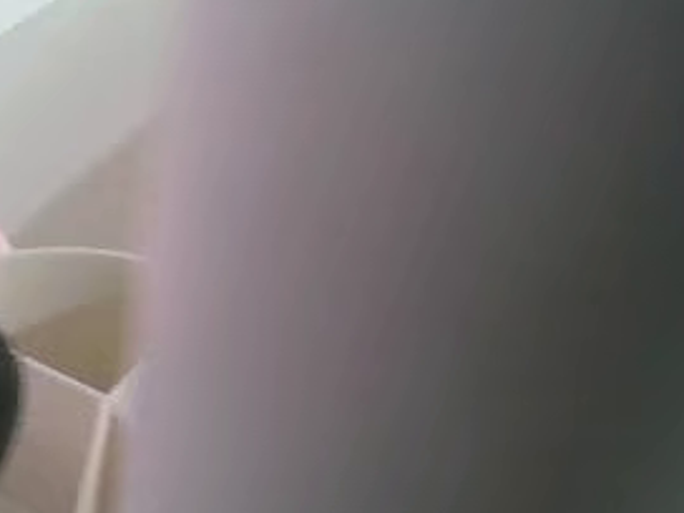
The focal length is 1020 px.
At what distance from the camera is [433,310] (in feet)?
0.163

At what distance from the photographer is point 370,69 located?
44 millimetres

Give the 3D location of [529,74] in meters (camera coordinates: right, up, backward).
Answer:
(0.007, 0.007, -0.044)

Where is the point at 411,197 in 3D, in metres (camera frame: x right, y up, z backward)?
(0.003, 0.003, -0.047)

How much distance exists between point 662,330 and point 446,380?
0.038 feet

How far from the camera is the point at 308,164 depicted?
46mm

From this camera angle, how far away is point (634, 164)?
0.160ft

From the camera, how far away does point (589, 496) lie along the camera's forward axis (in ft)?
0.199

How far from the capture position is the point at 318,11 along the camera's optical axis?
4.4 centimetres

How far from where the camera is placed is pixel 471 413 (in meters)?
0.055

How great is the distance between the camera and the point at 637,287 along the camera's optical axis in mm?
53

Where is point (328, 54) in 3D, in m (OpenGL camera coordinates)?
(-0.001, 0.009, -0.044)

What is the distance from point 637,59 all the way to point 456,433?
2.1 cm

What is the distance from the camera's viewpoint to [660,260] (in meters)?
0.053
